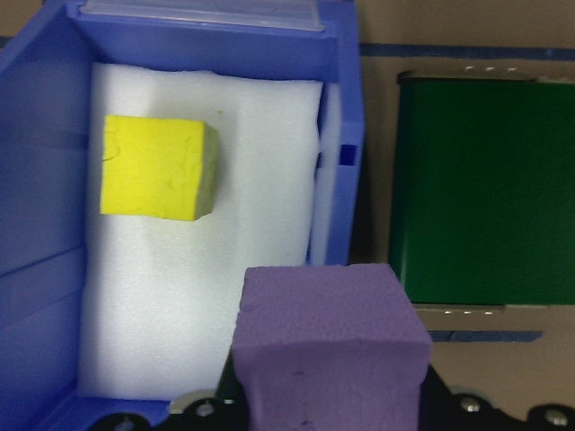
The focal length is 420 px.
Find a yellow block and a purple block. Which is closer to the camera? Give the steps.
Yellow block: at (157, 168), depth ≈ 25.3 cm
Purple block: at (329, 345), depth ≈ 11.8 cm
Comparison: 11.8 < 25.3
Closer to the camera: purple block
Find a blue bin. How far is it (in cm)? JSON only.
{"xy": [36, 180], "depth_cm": 25.9}
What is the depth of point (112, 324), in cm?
32.4
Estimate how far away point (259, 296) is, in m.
0.139
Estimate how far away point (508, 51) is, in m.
0.332
